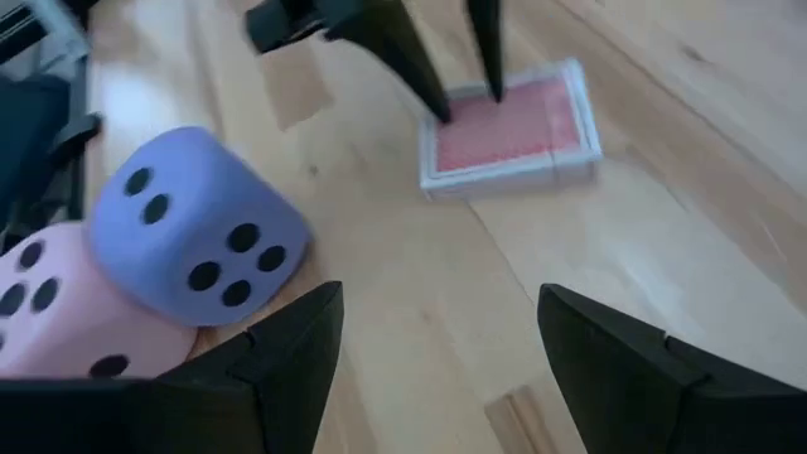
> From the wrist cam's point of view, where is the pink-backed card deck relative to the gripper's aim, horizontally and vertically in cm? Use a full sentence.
The alignment correction needed for the pink-backed card deck in the gripper's own frame is 5.3 cm to the right and 2.1 cm up.
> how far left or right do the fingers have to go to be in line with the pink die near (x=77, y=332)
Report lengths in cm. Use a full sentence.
The lateral shift required before the jaws line up with the pink die near (x=77, y=332) is 16.0 cm to the left.
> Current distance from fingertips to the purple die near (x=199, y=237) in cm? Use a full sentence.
Measured from the fingertips, the purple die near (x=199, y=237) is 13.0 cm away.
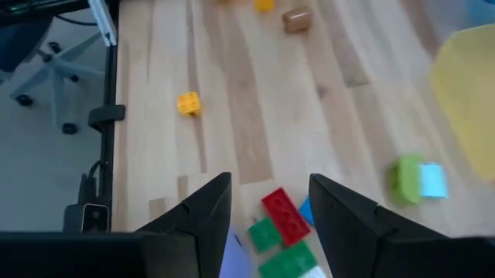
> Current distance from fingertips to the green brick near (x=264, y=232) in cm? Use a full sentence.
Measured from the fingertips, the green brick near (x=264, y=232) is 21.3 cm away.
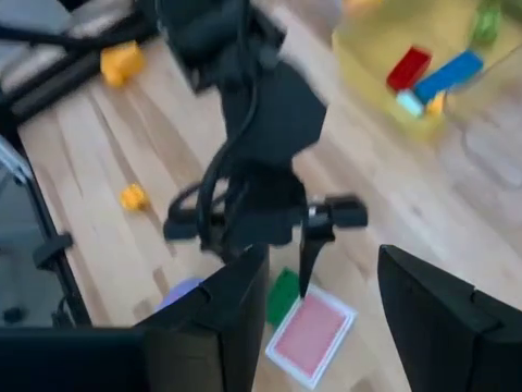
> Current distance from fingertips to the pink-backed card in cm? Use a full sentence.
Measured from the fingertips, the pink-backed card is 30.8 cm away.
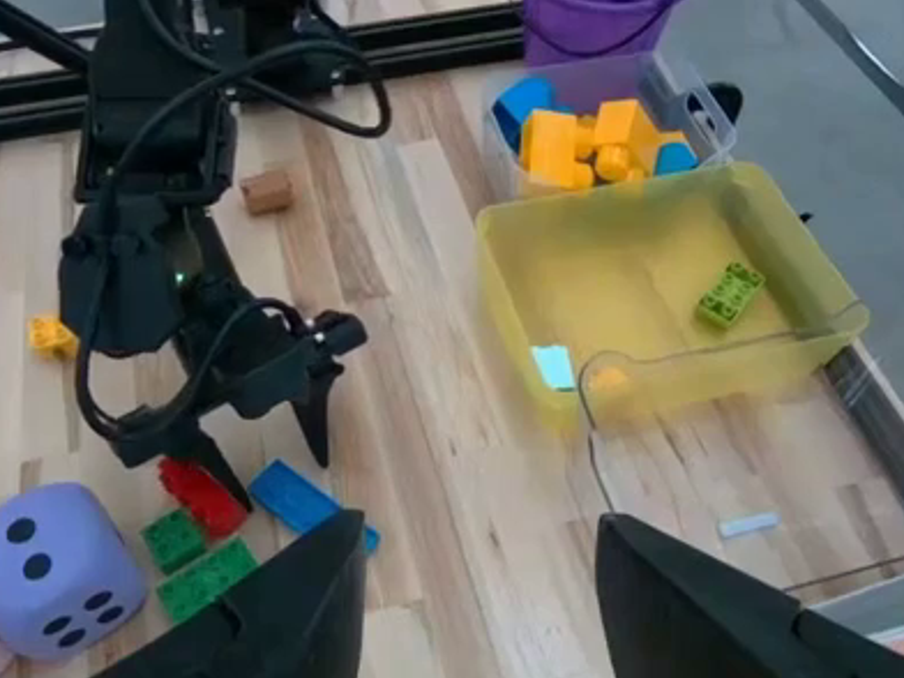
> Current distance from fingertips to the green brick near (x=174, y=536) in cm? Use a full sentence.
Measured from the fingertips, the green brick near (x=174, y=536) is 43.7 cm away.
